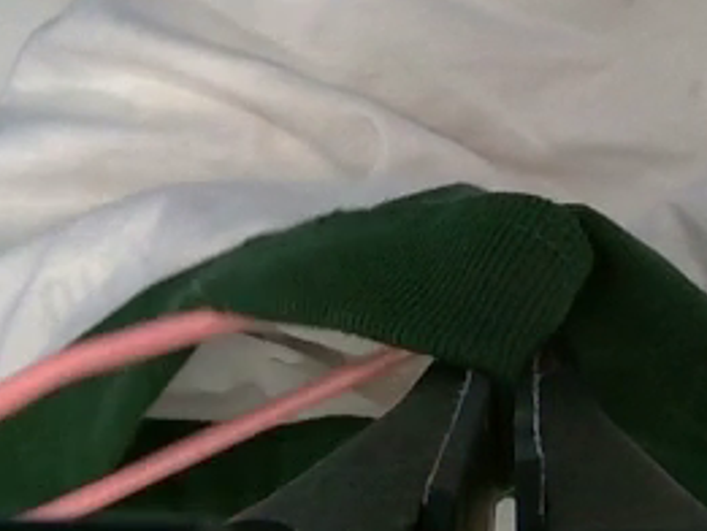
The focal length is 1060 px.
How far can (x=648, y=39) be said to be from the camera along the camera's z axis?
0.772 feet

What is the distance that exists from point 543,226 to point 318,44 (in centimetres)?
14.2

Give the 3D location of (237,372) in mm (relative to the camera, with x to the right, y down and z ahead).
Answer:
(-20, 19, 195)

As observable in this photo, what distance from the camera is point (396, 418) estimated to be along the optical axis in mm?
105

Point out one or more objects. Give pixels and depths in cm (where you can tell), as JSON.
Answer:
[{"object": "green collar", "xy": [480, 280], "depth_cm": 13.4}, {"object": "pink wire", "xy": [109, 353]}]

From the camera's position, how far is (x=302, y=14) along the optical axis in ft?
0.875

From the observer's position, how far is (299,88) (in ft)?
0.866

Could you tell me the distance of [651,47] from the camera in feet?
0.774

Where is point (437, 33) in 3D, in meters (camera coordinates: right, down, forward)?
(0.021, -0.056, 0.256)

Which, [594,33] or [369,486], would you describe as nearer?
[369,486]

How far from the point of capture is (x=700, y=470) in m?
0.170

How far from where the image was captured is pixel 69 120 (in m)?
0.280

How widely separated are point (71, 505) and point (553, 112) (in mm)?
134

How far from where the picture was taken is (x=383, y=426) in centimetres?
10.3

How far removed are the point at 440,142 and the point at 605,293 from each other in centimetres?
11.0

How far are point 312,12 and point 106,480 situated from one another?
0.126 metres
